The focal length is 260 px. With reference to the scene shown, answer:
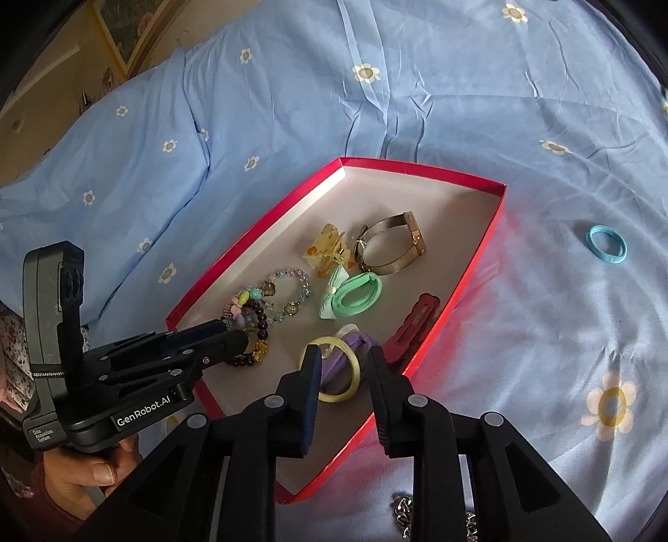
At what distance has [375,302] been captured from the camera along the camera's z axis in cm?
18.2

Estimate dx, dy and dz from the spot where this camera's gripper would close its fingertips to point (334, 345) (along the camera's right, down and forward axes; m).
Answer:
(-0.004, -0.002, 0.021)

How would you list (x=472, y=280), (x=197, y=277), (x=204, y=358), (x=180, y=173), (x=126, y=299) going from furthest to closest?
(x=180, y=173), (x=126, y=299), (x=197, y=277), (x=472, y=280), (x=204, y=358)

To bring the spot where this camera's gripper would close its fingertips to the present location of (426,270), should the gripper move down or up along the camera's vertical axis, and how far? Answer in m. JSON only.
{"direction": "up", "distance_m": 0.048}

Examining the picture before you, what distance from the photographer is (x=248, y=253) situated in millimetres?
263

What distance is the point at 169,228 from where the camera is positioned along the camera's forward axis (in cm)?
54.1

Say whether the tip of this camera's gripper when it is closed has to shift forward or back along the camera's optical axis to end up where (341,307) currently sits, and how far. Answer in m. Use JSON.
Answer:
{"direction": "forward", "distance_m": 0.045}

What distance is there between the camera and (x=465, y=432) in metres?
0.066

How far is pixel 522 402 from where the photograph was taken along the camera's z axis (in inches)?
4.07

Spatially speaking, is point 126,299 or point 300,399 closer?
point 300,399

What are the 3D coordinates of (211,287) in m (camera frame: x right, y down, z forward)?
(-0.133, 0.001, 0.244)

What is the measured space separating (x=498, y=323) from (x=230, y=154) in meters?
0.703

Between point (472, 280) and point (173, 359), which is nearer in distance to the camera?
point (173, 359)

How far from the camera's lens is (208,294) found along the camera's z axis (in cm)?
24.3

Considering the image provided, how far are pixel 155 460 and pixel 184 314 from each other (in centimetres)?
21.4

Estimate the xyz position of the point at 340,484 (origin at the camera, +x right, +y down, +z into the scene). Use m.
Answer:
(0.000, 0.110, 0.112)

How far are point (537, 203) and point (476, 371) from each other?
0.170 m

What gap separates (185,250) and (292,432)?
44.8 centimetres

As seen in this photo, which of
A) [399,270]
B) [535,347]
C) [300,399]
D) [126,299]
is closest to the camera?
[300,399]

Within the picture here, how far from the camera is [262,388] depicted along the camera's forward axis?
0.168 m

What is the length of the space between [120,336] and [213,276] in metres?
0.305

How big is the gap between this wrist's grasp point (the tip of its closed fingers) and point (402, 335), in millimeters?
43

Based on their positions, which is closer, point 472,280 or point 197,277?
point 472,280

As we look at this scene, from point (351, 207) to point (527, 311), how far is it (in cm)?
20.2

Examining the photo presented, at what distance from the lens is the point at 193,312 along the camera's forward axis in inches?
9.29

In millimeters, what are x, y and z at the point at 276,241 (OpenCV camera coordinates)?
(-70, -50, 275)

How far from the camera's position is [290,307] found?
7.90 inches
